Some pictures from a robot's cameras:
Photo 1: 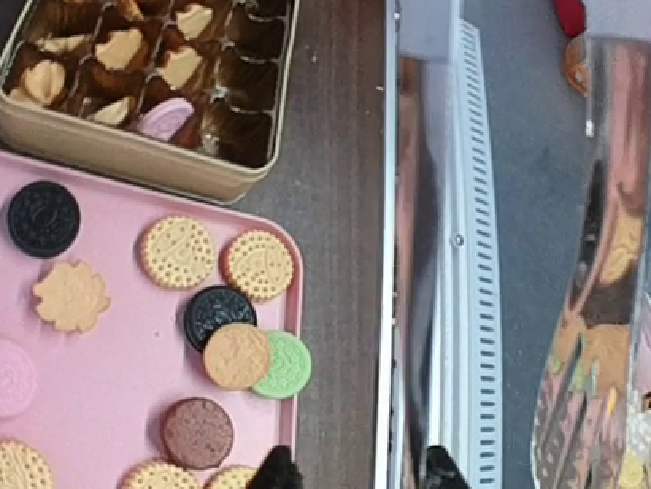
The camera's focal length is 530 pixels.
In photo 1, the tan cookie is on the left.
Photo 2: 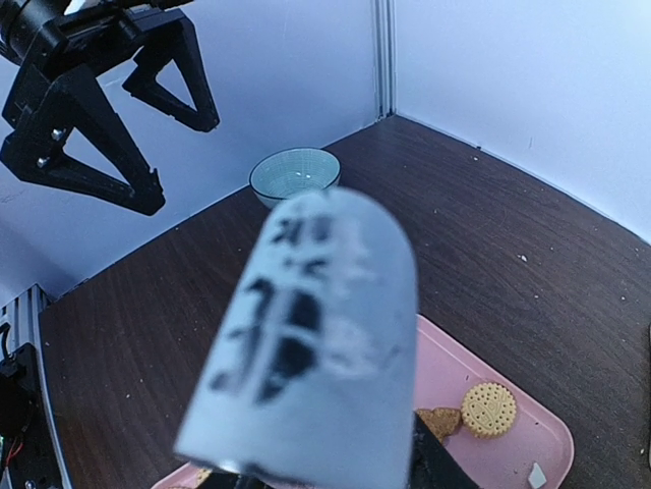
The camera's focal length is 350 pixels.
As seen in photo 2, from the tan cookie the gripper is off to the left.
